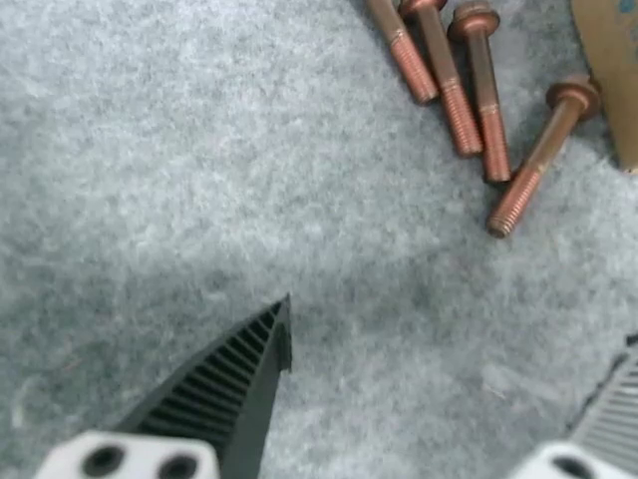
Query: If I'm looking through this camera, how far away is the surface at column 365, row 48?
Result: approx. 18.8 cm
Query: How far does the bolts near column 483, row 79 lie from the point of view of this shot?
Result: approx. 17.9 cm
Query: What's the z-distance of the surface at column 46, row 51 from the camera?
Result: approx. 17.1 cm
